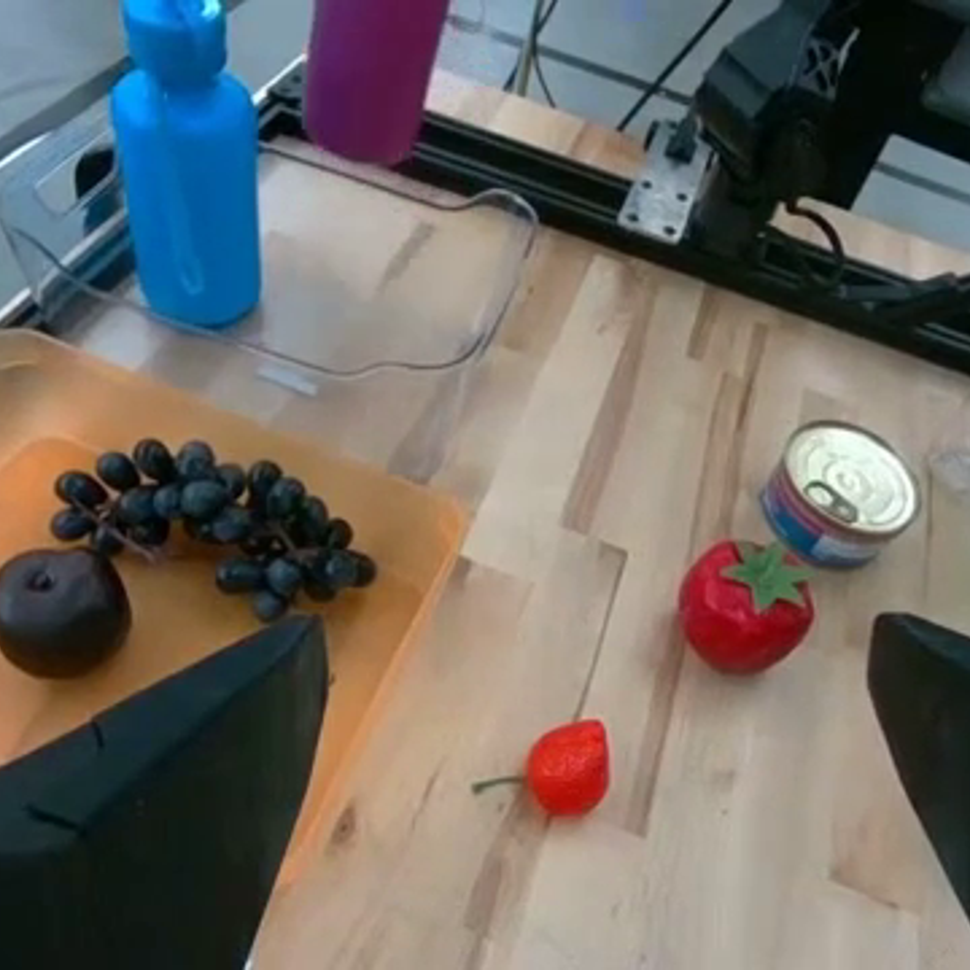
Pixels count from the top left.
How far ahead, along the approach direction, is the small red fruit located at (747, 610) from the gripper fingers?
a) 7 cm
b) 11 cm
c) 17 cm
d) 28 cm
d
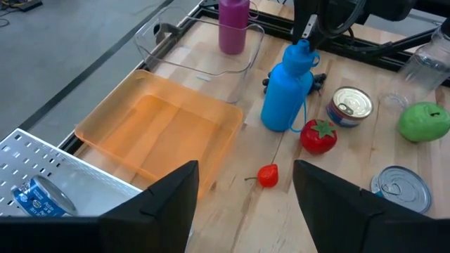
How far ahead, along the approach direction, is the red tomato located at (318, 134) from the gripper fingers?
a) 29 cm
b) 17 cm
a
